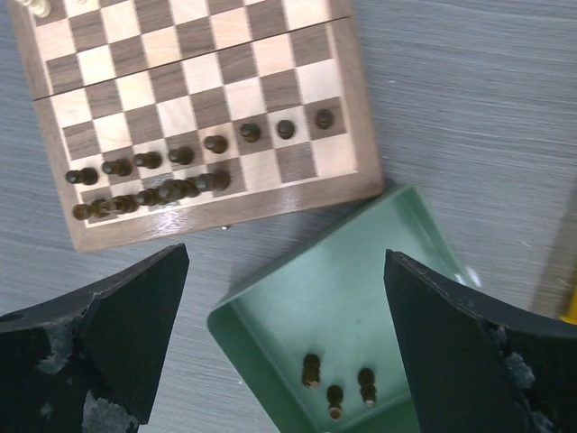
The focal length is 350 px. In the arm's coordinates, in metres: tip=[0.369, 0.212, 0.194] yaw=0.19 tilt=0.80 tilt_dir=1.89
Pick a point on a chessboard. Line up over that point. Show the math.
Chessboard: at (135, 78)
Going straight down, the gripper lands at: (312, 220)
Error right in the picture ≈ -0.150 m
Error up in the picture ≈ 0.122 m
Picture right, in the arm's axes = (cos(yaw), sin(yaw)) = (cos(0.19), sin(0.19)) = (0.982, 0.189)
Picture up, in the arm's axes = (-sin(yaw), cos(yaw)) = (-0.189, 0.982)
Move = error right · picture right + error up · picture up = -0.150 · (0.982, 0.189) + 0.122 · (-0.189, 0.982) = (-0.170, 0.091) m
Target = tip + move = (0.369, 0.212) + (-0.170, 0.091) = (0.199, 0.303) m
Distance to move = √((-0.170)² + 0.091²) = 0.193 m
Lined up already (within 0.02 m)? 0.193 ≥ 0.02, so no
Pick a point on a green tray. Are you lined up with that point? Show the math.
Green tray: at (317, 301)
Going straight down, the gripper lands at: (312, 220)
Error right in the picture ≈ 0.005 m
Error up in the picture ≈ -0.076 m
Picture right, in the arm's axes = (cos(yaw), sin(yaw)) = (cos(0.19), sin(0.19)) = (0.982, 0.189)
Picture up, in the arm's axes = (-sin(yaw), cos(yaw)) = (-0.189, 0.982)
Move = error right · picture right + error up · picture up = 0.005 · (0.982, 0.189) + (-0.076) · (-0.189, 0.982) = (0.019, -0.074) m
Target = tip + move = (0.369, 0.212) + (0.019, -0.074) = (0.388, 0.138) m
Distance to move = √(0.019² + (-0.074)²) = 0.076 m
Lined up (within 0.02 m)? 0.076 ≥ 0.02, so no
